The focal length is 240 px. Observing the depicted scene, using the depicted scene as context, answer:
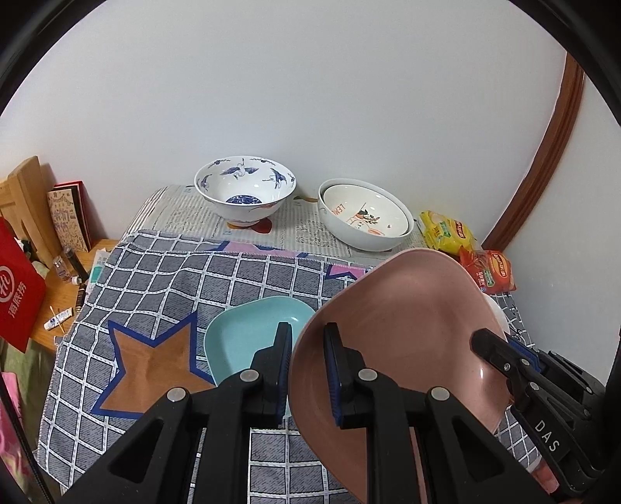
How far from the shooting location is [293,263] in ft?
1.166

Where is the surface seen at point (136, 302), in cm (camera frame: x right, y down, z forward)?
(-22.9, 4.4, 26.2)

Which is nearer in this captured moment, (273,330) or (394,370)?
(394,370)

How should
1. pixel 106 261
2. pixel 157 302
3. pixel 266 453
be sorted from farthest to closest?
pixel 106 261
pixel 157 302
pixel 266 453

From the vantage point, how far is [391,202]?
48.6 cm

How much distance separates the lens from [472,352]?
0.132m

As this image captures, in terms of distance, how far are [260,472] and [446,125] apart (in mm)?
685

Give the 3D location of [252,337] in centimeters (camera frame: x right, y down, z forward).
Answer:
(-6.5, 8.3, 27.9)

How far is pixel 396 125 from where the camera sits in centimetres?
41.0

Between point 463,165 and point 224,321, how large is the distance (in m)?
0.628

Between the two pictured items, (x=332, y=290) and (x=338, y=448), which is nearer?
(x=338, y=448)

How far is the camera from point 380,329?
0.140 meters

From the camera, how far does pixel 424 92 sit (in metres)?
0.348

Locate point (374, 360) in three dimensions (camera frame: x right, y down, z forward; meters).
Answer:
(0.041, 0.055, 0.133)

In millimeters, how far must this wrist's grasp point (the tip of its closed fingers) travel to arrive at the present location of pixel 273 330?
170

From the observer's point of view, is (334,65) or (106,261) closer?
(106,261)

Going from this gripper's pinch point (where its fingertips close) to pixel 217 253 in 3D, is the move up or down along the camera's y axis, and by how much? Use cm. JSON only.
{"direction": "up", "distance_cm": 5.9}

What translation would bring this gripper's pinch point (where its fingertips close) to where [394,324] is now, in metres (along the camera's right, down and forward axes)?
(0.056, 0.000, 0.012)

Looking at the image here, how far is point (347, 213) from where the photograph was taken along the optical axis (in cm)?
49.7

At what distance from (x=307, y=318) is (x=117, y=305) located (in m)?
0.267

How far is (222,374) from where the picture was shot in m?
0.239

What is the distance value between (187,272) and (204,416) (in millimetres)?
277

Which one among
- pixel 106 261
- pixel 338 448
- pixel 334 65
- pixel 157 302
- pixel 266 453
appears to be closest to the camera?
pixel 338 448

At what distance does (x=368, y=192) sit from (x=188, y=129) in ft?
1.371

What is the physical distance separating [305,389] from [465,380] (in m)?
0.115

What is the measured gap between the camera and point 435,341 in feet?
0.465

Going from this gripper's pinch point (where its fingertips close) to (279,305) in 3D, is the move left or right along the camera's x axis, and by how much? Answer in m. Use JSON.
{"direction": "left", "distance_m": 0.033}
